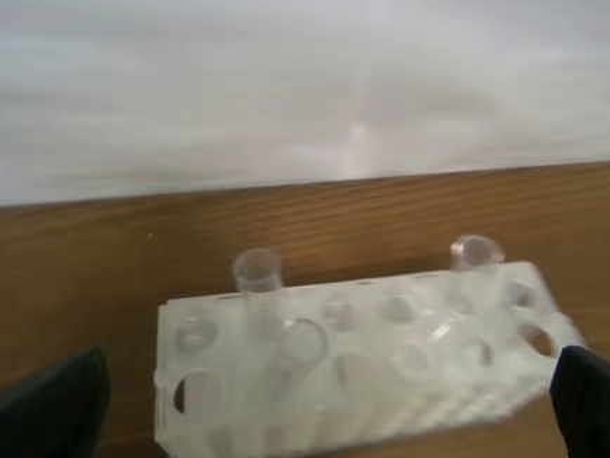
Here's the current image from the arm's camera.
> How far does the arm still need to advance before the fingertips are even with the test tube at pixel (270, 315)?
(A) 148 mm
(B) 82 mm
B
> Should the hand be moved left or right to match up with the test tube at pixel (270, 315)?
(A) left
(B) right
A
